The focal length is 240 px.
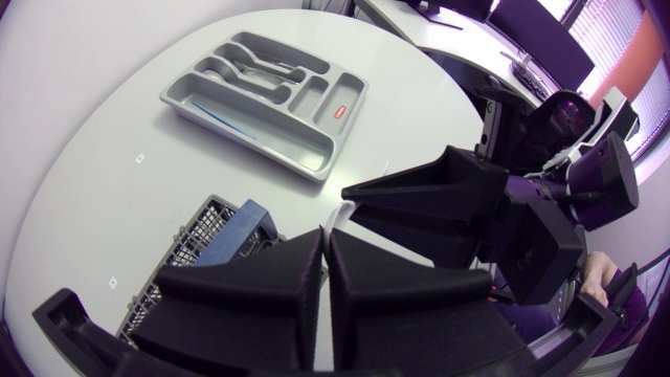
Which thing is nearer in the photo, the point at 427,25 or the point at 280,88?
the point at 280,88

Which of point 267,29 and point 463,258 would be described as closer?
point 463,258

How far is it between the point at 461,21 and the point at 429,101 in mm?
1173

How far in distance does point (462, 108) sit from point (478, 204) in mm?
633

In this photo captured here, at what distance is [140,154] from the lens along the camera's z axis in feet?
1.153

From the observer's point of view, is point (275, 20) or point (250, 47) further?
point (275, 20)

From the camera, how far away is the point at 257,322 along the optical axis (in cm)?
3.5

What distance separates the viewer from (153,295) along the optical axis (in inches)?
6.62

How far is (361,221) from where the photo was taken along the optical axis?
0.437 ft

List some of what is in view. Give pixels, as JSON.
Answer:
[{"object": "white utensil", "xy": [337, 214]}]

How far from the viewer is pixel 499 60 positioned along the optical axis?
102.0 centimetres

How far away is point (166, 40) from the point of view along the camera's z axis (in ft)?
1.643

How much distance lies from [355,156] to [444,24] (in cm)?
113.4

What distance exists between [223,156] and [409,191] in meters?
0.350

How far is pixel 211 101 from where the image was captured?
0.437 meters

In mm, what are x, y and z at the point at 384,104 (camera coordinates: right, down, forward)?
(141, -158, 533)

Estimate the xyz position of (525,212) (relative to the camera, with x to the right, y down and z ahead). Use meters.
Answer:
(0.118, 0.024, 0.102)

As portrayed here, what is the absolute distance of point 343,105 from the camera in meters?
0.497
